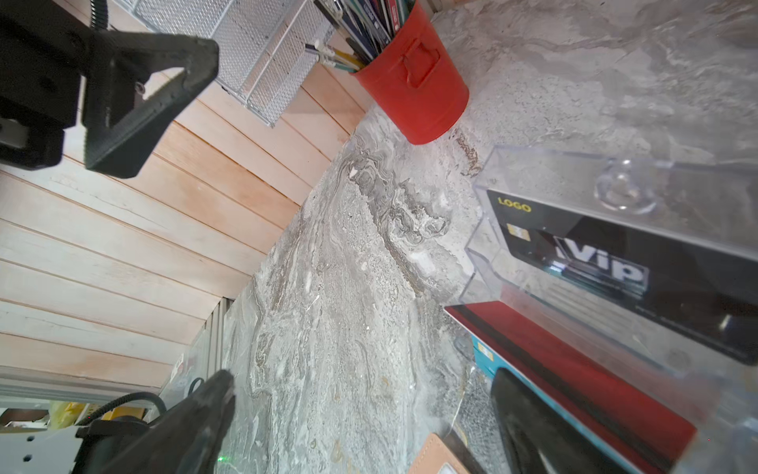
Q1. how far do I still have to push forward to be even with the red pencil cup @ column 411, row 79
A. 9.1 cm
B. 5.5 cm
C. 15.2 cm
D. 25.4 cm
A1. D

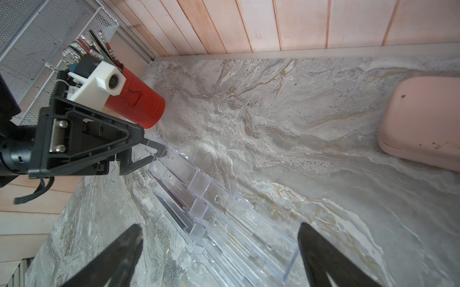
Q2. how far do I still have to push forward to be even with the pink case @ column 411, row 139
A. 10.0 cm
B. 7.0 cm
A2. B

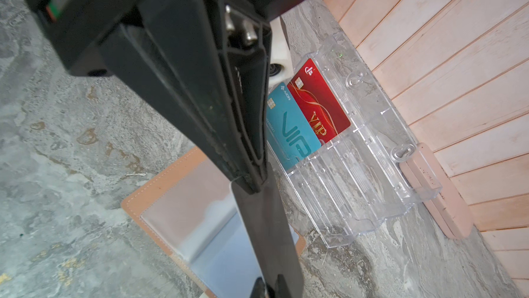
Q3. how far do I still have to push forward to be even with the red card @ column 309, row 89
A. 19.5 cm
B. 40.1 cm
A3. A

